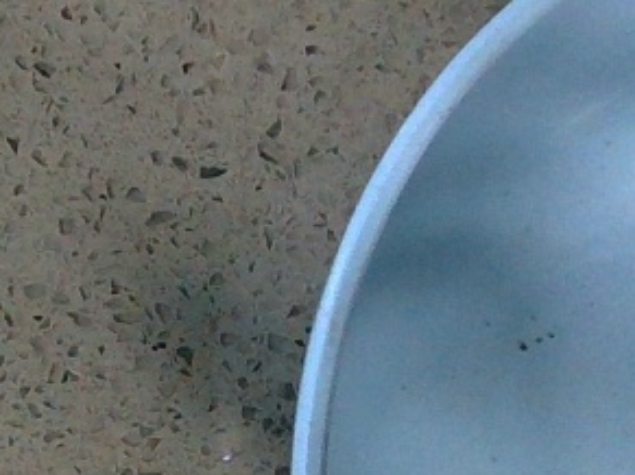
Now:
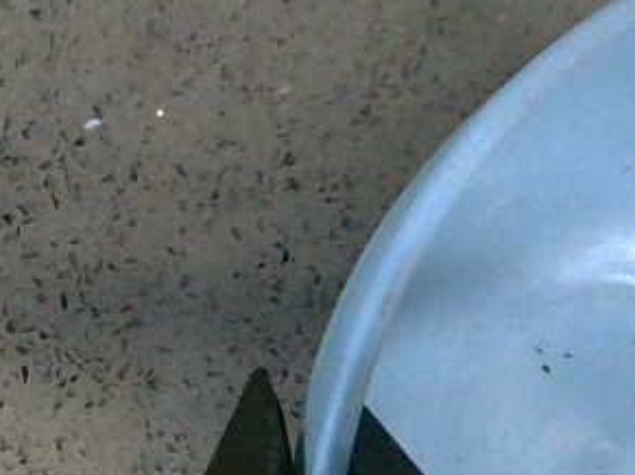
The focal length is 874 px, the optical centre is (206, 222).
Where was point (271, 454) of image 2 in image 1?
on the gripper
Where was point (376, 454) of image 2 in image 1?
on the gripper
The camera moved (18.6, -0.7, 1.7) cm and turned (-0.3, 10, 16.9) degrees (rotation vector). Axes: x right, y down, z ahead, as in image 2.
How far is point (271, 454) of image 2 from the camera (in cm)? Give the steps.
In image 1: it moves with the camera, so can't triangulate
Depth ≈ 8.1 cm
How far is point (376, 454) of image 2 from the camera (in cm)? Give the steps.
In image 1: it moves with the camera, so can't triangulate
Depth ≈ 8.3 cm
